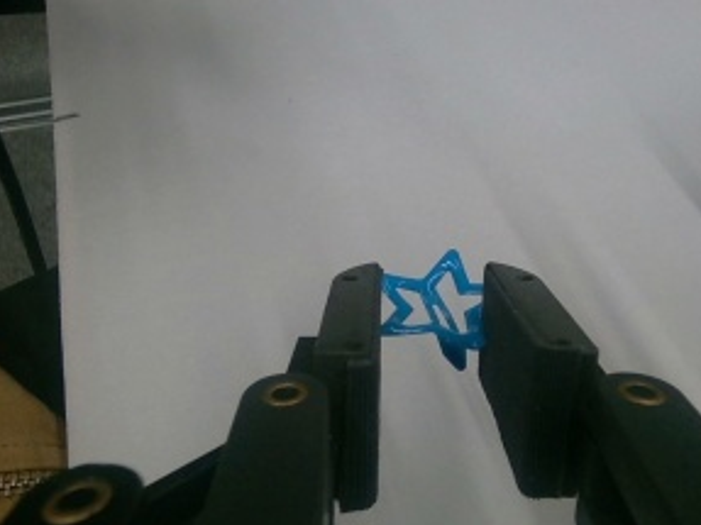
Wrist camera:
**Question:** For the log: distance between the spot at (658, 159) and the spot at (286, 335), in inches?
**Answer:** 6.3 inches

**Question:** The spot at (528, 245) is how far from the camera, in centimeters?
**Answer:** 18.1 centimeters

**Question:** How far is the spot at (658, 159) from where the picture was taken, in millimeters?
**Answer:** 205 millimeters

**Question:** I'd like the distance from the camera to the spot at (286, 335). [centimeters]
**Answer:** 16.0 centimeters

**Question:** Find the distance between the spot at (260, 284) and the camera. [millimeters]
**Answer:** 169 millimeters

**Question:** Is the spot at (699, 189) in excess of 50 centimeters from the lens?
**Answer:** no

